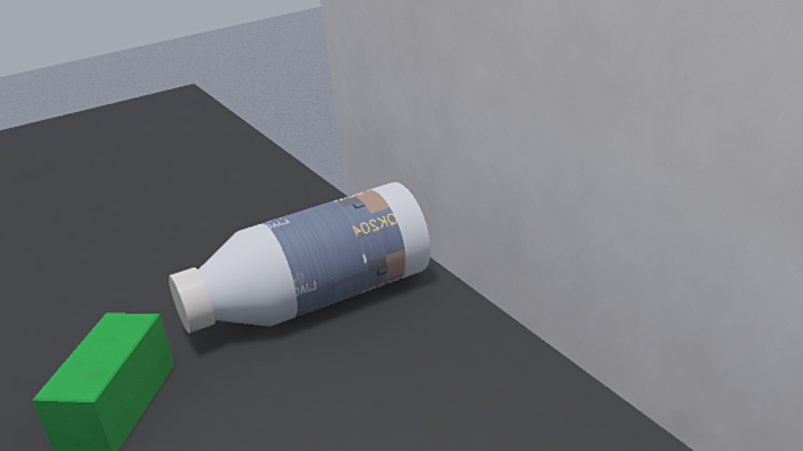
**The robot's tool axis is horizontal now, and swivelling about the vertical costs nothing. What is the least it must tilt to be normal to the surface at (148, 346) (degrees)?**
0 deg

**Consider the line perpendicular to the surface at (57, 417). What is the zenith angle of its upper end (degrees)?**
90 deg

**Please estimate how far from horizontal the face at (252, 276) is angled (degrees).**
61 deg

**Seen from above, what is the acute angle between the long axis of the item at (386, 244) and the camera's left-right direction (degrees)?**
30 deg

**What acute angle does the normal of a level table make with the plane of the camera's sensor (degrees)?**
26 deg

